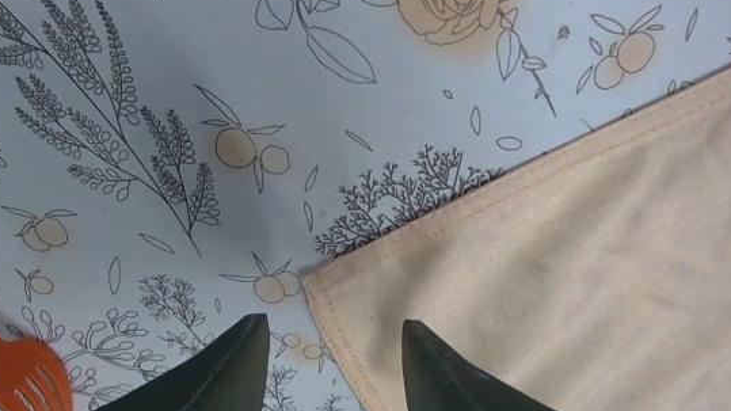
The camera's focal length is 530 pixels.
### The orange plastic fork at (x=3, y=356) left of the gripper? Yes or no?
Yes.

